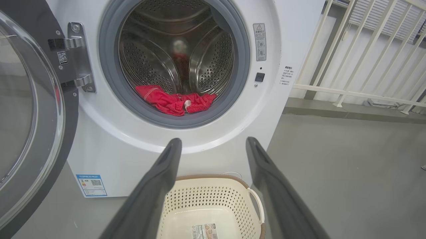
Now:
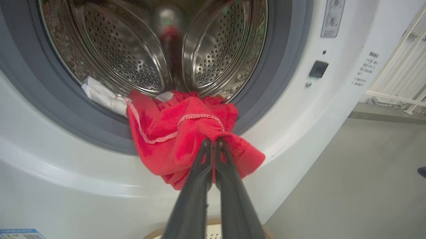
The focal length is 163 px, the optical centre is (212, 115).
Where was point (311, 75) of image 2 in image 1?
[256, 80]
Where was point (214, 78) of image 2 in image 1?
[213, 85]
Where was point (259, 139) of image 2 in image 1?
[234, 119]
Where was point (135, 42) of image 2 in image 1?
[157, 62]
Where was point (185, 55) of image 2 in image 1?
[191, 69]
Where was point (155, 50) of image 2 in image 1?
[170, 67]
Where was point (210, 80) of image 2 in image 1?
[209, 87]
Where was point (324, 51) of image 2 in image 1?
[260, 68]
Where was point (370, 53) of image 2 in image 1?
[285, 67]
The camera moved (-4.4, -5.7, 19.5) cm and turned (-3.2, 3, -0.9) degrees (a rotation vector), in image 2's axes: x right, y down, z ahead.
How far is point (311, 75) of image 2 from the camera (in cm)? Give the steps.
Match in image 1: (256, 80)
Lens distortion: small
With the camera's turn undone = (256, 80) rotated by (3.2, -3, 0.9) degrees = (248, 71)
Shift in x = 248 − 311 = -63 px
Pixels from centre = 248 − 212 = 36 px
Depth = (focal length × move right − pixels from centre × move ahead) ÷ shift = (163 × (-4.4) − 36 × 19.5) ÷ (-63) = (-717.2 − 702) ÷ (-63) = -1419.2 ÷ (-63) = 22.5 cm
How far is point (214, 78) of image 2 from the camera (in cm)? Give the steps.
Match in image 1: (213, 85)
Lens distortion: small
With the camera's turn undone = (213, 85) rotated by (3.2, -3, 0.9) degrees = (205, 75)
Shift in x = 205 − 214 = -9 px, too small to triangulate
Depth by eye ≈ 56.2 cm
